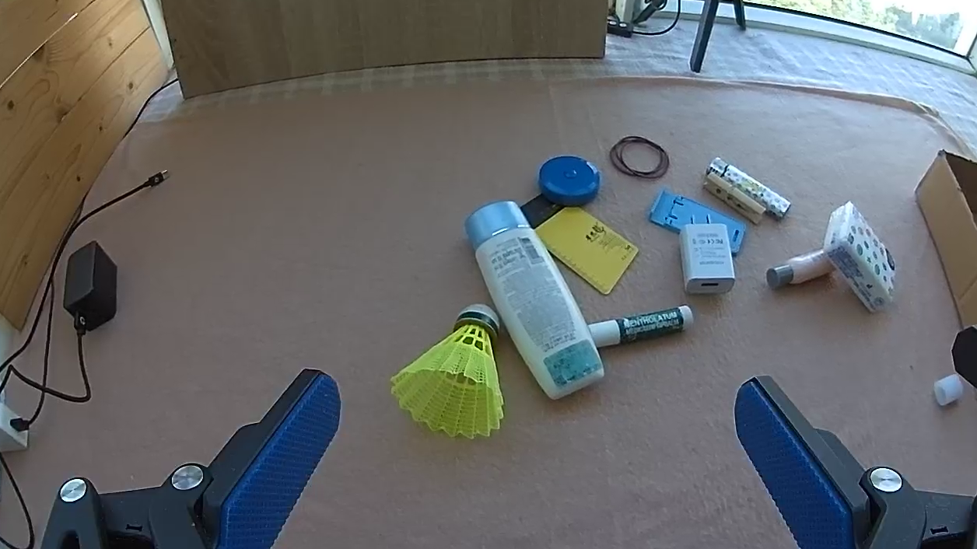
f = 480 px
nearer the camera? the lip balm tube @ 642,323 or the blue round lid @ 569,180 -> lip balm tube
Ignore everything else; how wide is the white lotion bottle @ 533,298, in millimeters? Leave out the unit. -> 47
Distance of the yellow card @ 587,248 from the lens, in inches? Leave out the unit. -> 13.9
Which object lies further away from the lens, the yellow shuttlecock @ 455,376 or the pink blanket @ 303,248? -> pink blanket
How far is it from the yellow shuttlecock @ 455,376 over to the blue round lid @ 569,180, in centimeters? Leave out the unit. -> 20.2
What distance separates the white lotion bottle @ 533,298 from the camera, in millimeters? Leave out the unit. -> 293
